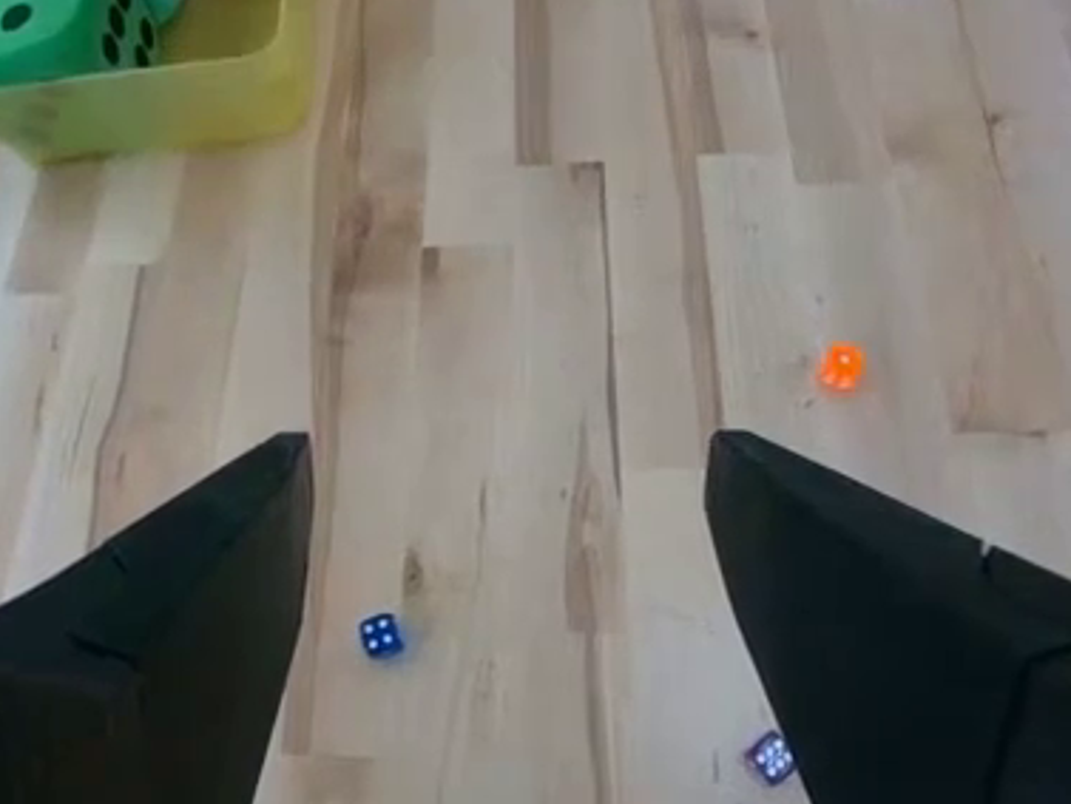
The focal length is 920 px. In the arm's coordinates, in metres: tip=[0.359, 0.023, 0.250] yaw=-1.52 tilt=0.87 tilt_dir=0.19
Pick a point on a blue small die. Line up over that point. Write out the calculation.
Blue small die: pixel (382, 640)
Spot straight below the gripper: (583, 701)
Offset right in the image ~ -0.073 m
Offset up in the image ~ 0.022 m
Image right, in the arm's axes = (cos(yaw), sin(yaw)) = (cos(-1.52), sin(-1.52)) = (0.051, -0.999)
Image up, in the arm's axes = (-sin(yaw), cos(yaw)) = (0.999, 0.051)
Move = offset right * image right + offset up * image up = -0.073 * (0.051, -0.999) + 0.022 * (0.999, 0.051) = (0.018, 0.074) m
Target = tip + move = (0.359, 0.023) + (0.018, 0.074) = (0.377, 0.097) m
Length of the move = sqrt(0.018**2 + 0.074**2) = 0.076 m
Lined up before the move (within 0.02 m)? 0.076 >= 0.02, so no
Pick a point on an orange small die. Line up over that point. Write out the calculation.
Orange small die: pixel (842, 362)
Spot straight below the gripper: (583, 701)
Offset right in the image ~ 0.114 m
Offset up in the image ~ 0.124 m
Image right, in the arm's axes = (cos(yaw), sin(yaw)) = (cos(-1.52), sin(-1.52)) = (0.051, -0.999)
Image up, in the arm's axes = (-sin(yaw), cos(yaw)) = (0.999, 0.051)
Move = offset right * image right + offset up * image up = 0.114 * (0.051, -0.999) + 0.124 * (0.999, 0.051) = (0.130, -0.108) m
Target = tip + move = (0.359, 0.023) + (0.130, -0.108) = (0.489, -0.085) m
Length of the move = sqrt(0.130**2 + (-0.108)**2) = 0.169 m
Lined up before the move (within 0.02 m)? 0.169 >= 0.02, so no
